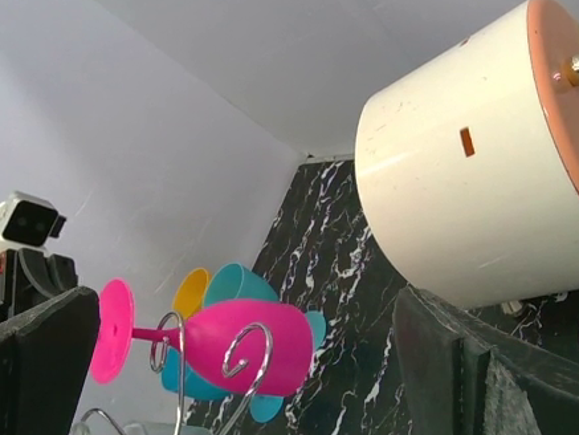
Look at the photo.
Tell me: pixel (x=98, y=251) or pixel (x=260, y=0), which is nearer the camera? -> Pixel (x=260, y=0)
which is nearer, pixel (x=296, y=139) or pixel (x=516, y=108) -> Pixel (x=516, y=108)
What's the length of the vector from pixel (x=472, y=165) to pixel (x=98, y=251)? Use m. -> Around 0.648 meters
